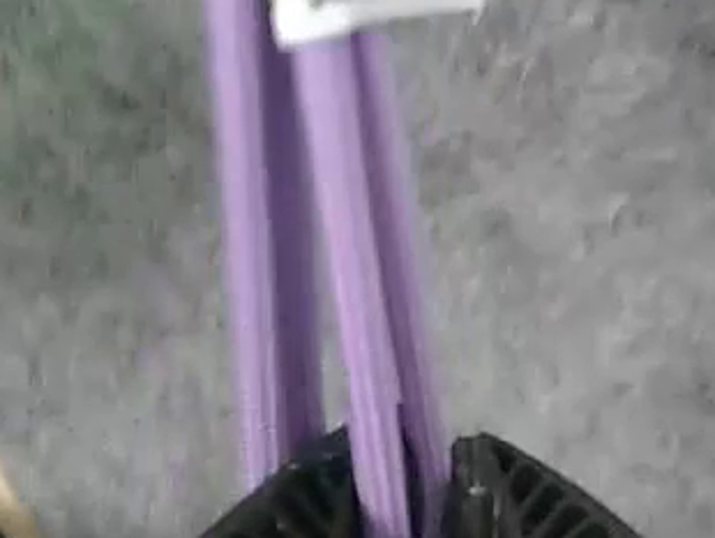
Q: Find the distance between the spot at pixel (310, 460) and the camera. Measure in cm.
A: About 12.4 centimetres.
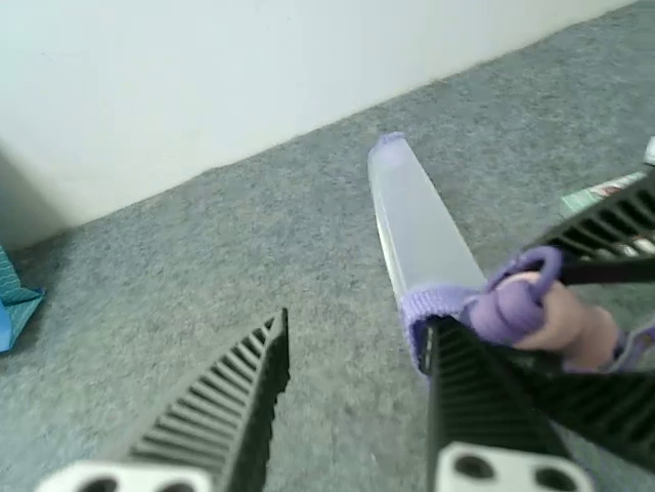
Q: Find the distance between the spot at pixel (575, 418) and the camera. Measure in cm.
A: About 9.1 centimetres.
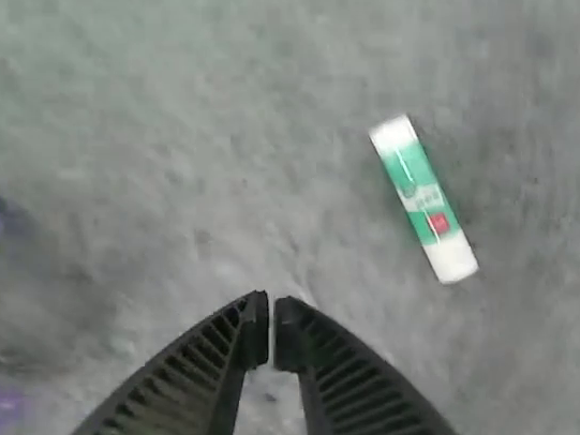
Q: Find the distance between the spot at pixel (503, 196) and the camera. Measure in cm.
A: About 24.8 centimetres.
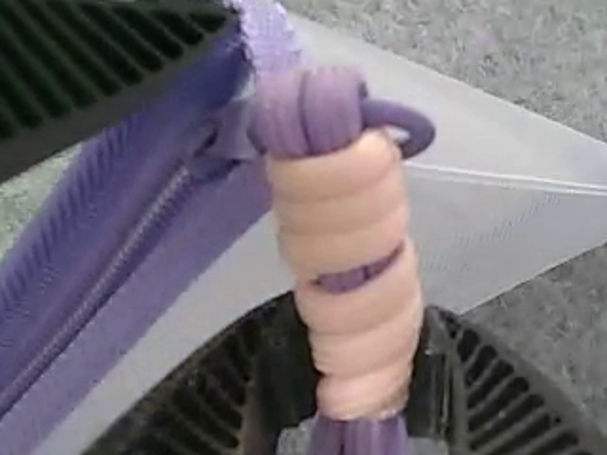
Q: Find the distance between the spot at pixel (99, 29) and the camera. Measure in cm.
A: About 10.0 centimetres.
